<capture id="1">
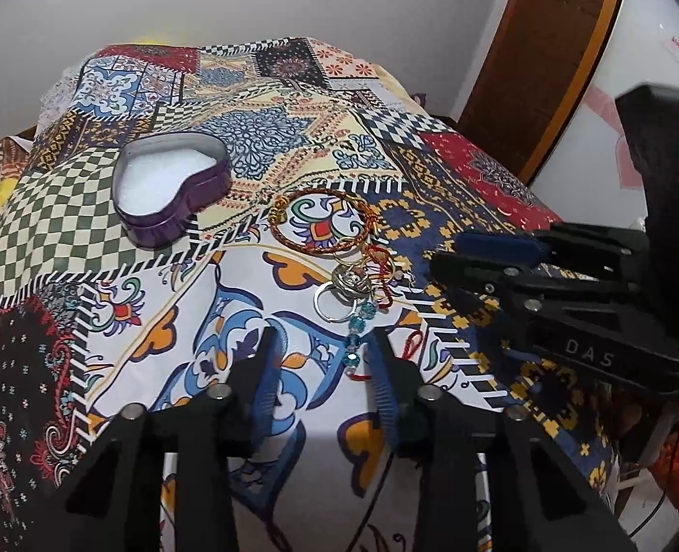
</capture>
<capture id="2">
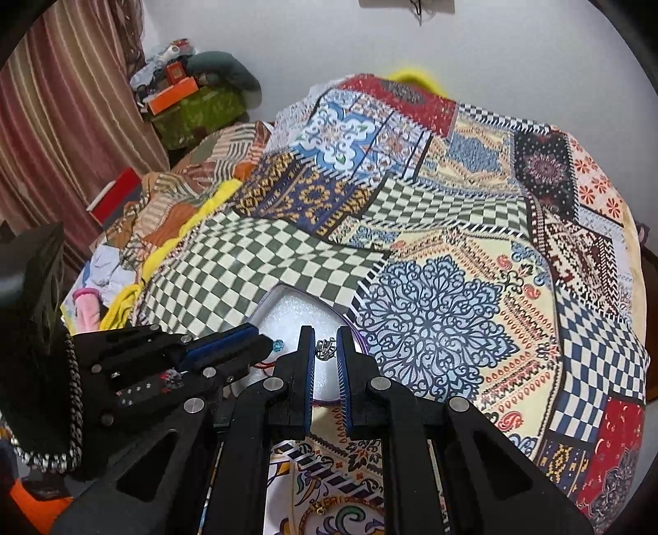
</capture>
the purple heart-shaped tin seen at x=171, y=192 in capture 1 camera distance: 18.3 cm
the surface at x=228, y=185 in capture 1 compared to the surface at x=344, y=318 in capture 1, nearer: the surface at x=344, y=318 in capture 1
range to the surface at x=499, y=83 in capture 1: 148.4 cm
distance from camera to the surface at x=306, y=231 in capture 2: 28.7 cm
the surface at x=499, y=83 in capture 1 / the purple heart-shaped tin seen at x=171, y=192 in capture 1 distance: 216.4 cm
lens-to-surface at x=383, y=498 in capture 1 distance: 8.1 cm
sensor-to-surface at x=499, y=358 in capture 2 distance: 13.9 cm
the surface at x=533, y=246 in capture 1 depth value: 13.9 cm
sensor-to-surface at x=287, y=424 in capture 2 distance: 6.8 cm
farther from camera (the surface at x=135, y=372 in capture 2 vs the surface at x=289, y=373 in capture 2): the surface at x=135, y=372 in capture 2
